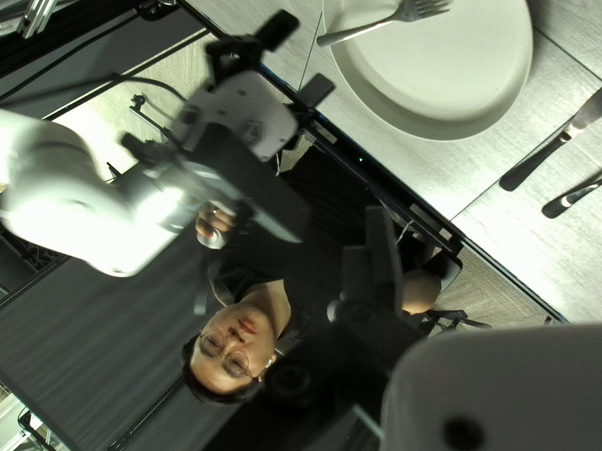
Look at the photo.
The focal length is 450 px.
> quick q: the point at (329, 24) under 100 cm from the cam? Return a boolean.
True
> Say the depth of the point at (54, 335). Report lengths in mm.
1092 mm.
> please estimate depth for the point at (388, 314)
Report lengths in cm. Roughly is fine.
11 cm.
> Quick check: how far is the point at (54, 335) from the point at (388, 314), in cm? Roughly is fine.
117 cm.
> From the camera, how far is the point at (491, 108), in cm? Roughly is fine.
48 cm.
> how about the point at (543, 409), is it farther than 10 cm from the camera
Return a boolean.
False
